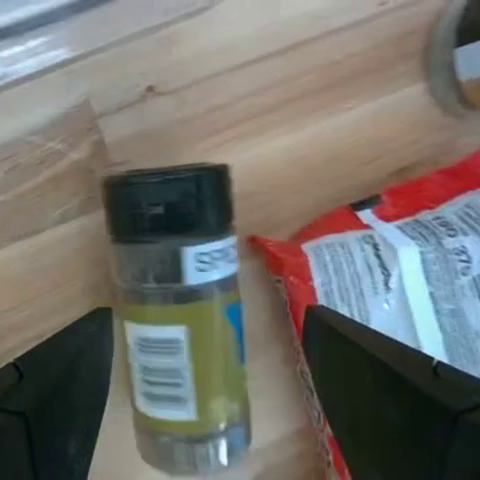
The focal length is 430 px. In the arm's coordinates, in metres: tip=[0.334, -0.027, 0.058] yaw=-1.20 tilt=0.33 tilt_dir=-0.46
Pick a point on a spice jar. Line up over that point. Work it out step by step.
Spice jar: pixel (176, 320)
Going straight down, the gripper lands at: (194, 301)
Gap right in the image ≈ -0.005 m
Gap up in the image ≈ -0.005 m
Image right, in the arm's axes = (cos(yaw), sin(yaw)) = (cos(-1.20), sin(-1.20)) = (0.362, -0.932)
Image up, in the arm's axes = (-sin(yaw), cos(yaw)) = (0.932, 0.362)
Move = gap right · image right + gap up · image up = -0.005 · (0.362, -0.932) + (-0.005) · (0.932, 0.362) = (-0.006, 0.003) m
New position = tip + move = (0.334, -0.027) + (-0.006, 0.003) = (0.328, -0.024) m
Length of the move = √((-0.006)² + 0.003²) = 0.007 m
Lined up before the move (within 0.02 m)? 0.007 < 0.02, so yes
